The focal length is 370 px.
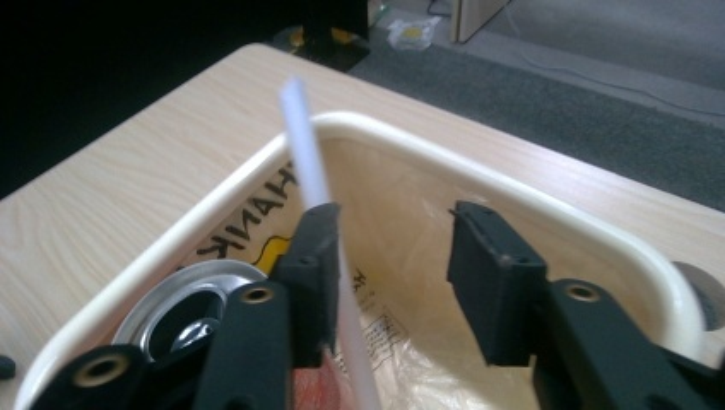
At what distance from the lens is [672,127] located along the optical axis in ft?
3.788

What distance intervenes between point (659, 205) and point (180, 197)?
41.0 centimetres

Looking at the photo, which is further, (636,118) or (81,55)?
(636,118)

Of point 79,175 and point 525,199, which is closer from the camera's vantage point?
point 525,199

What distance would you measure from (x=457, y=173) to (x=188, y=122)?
370 millimetres

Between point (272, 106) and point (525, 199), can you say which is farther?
point (272, 106)

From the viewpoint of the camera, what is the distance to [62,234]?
1.115 feet

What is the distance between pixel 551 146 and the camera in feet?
3.810

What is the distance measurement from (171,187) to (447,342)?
29.1 centimetres

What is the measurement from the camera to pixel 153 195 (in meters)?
0.358

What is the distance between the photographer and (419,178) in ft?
0.529

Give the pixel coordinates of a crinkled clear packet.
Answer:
(402, 359)

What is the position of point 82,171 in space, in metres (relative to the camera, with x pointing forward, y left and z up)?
(0.390, 0.295, 0.035)

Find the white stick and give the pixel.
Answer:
(308, 163)

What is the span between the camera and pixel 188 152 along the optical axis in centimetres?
39.0

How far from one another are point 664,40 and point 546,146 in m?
0.766

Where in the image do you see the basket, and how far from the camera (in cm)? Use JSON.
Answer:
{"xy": [530, 200], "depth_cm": 13.1}

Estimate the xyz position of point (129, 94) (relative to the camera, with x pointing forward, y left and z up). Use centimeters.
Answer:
(74.0, 46.7, 22.1)

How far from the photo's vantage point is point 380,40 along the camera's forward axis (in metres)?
1.619

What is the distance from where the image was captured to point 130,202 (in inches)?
13.97
